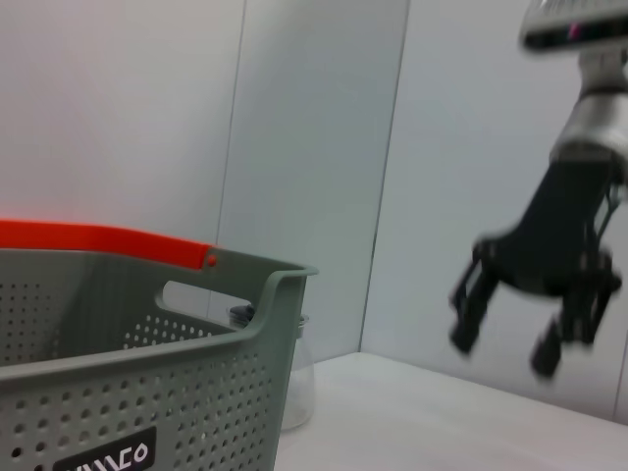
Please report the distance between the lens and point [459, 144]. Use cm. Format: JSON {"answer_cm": 97.9}
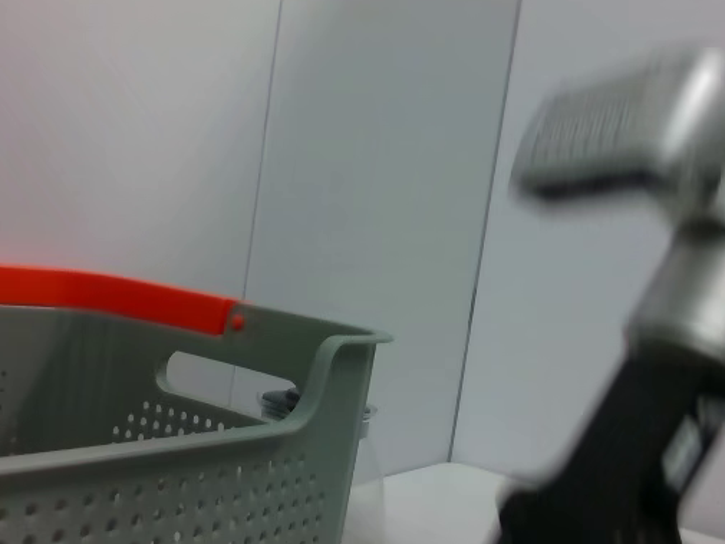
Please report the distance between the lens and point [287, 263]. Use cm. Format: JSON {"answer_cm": 75.0}
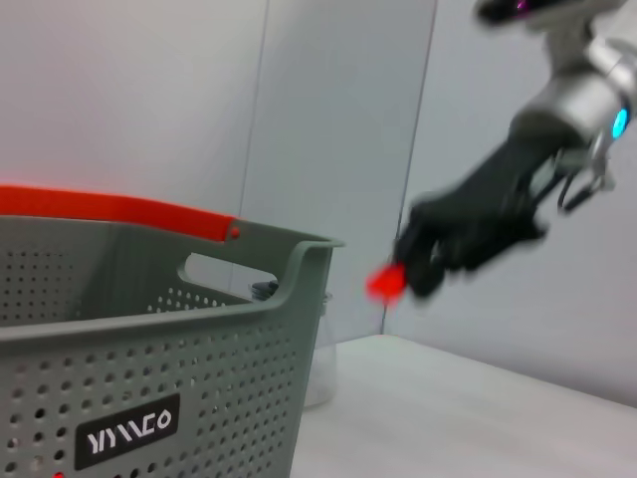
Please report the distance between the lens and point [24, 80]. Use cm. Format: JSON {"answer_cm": 48.3}
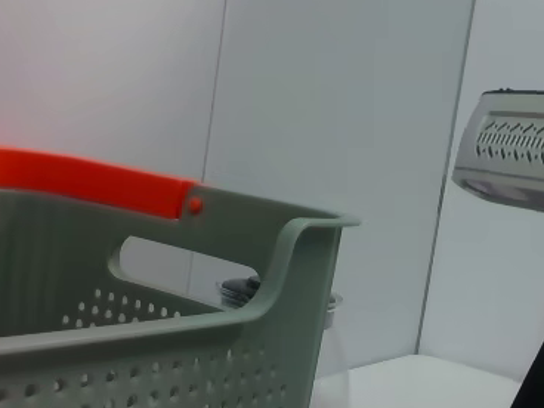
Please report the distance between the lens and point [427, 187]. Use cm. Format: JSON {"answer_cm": 98.9}
